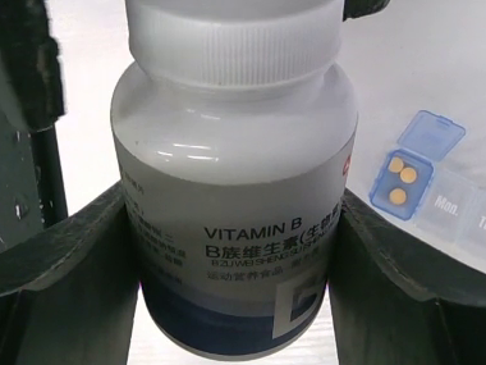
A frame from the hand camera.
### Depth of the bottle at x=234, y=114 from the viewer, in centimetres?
8.3 centimetres

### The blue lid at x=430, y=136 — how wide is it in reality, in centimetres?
2.8 centimetres

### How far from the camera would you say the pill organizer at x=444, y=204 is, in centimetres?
30.2 centimetres

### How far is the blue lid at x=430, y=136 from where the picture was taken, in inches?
11.3 inches

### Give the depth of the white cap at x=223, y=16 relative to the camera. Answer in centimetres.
7.5 centimetres

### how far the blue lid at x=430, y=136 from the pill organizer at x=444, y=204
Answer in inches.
1.8 inches

